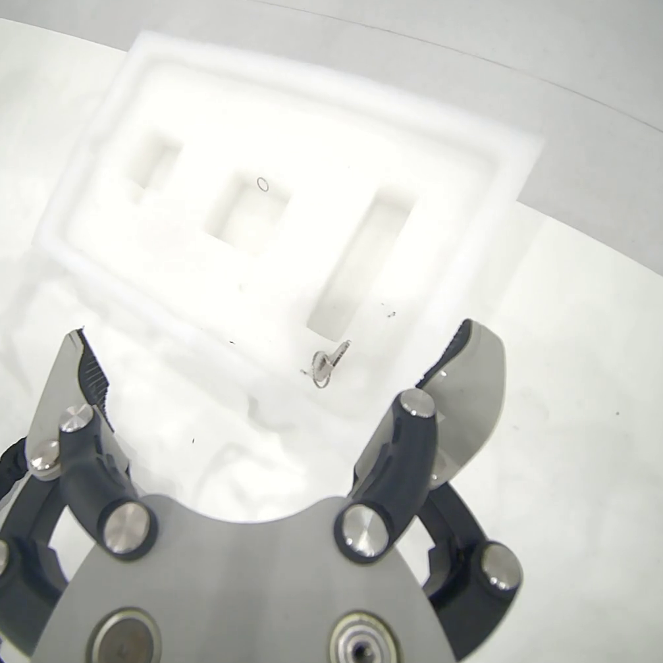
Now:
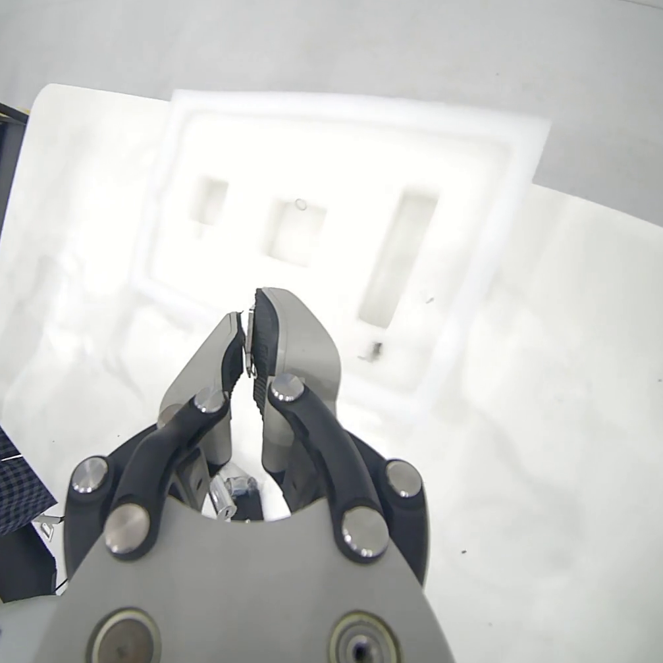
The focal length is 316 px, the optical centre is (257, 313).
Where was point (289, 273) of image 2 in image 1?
[237, 260]
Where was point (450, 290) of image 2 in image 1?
[415, 302]
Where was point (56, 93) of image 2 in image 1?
[2, 28]
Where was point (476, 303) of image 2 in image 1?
[442, 320]
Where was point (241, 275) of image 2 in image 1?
[179, 255]
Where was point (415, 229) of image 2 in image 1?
[385, 231]
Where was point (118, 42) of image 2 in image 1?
[93, 17]
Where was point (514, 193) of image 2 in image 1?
[493, 207]
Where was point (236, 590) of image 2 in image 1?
on the gripper
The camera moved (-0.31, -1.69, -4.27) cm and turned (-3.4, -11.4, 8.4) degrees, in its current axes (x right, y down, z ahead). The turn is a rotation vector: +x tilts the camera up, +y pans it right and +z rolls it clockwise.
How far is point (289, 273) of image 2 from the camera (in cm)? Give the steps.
In image 1: (237, 260)
Lens distortion: small
Corrected for the turn = (237, 260) rotated by (3.4, 11.4, -8.4) degrees = (291, 239)
Shift in y = 239 − 273 = -34 px
Pixels from centre = 239 − 313 = -74 px
Depth = (focal length × move down − pixels from centre × move ahead) / shift = (316 × (-1.69) − (-74) × (-4.27)) / (-34) = (-534.04 − 315.98) / (-34) = -850.02 / (-34) = 25.0 cm
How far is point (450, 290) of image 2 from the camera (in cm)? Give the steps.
In image 1: (415, 302)
Lens distortion: too large to triangulate
Depth ≈ 19.8 cm
